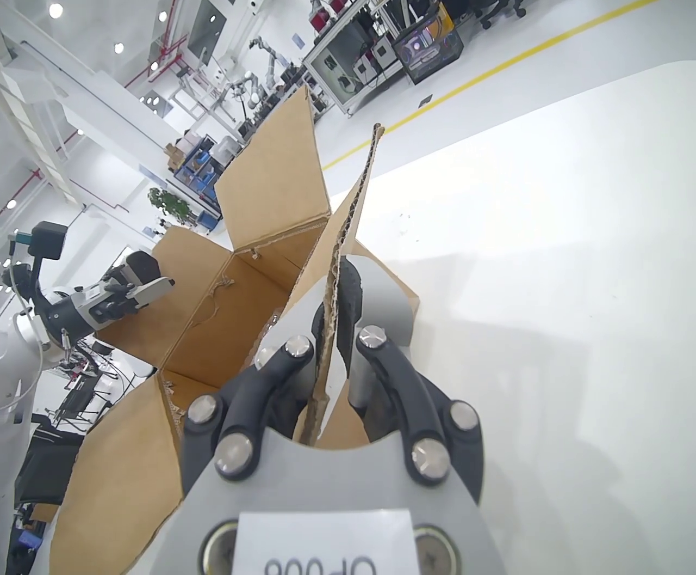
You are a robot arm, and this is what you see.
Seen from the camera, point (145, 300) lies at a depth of 33cm.
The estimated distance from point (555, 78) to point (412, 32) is 153cm.
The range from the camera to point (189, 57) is 539cm.
